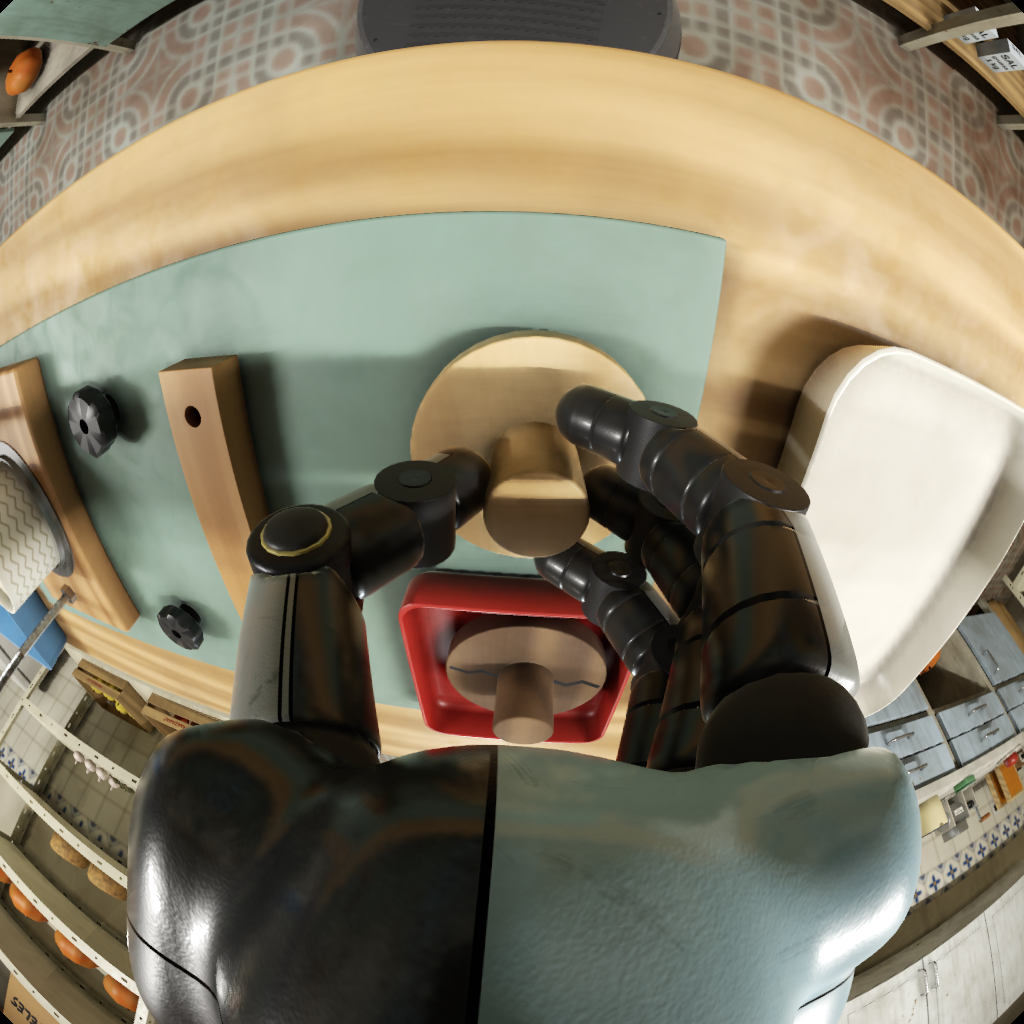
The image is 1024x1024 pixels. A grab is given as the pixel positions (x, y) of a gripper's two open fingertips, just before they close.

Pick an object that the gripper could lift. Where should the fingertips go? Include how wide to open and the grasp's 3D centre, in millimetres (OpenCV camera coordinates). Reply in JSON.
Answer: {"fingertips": [[88, 368], [125, 457]], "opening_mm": 67, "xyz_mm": [-264, -64, 186]}

